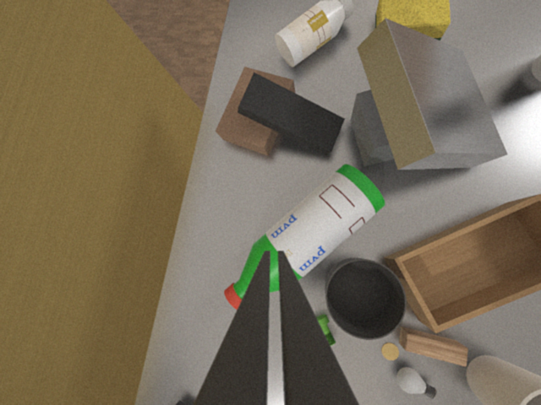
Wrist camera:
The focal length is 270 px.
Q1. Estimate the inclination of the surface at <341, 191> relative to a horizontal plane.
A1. 15°.

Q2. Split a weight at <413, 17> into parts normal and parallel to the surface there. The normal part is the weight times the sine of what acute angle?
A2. 90°.

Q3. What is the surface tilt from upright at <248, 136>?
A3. 90°.

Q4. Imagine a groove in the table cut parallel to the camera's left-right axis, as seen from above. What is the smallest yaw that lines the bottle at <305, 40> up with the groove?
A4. 34°.

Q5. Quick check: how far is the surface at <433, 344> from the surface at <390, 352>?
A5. 0.05 meters.

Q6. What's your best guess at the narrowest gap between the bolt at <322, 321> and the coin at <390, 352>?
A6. 0.05 meters.

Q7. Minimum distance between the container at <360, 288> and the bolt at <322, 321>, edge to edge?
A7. 0.01 meters.

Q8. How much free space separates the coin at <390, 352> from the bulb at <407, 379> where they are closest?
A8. 0.01 meters.

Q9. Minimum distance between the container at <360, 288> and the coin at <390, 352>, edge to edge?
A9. 0.03 meters.

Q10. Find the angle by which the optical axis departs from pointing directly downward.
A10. 15°.

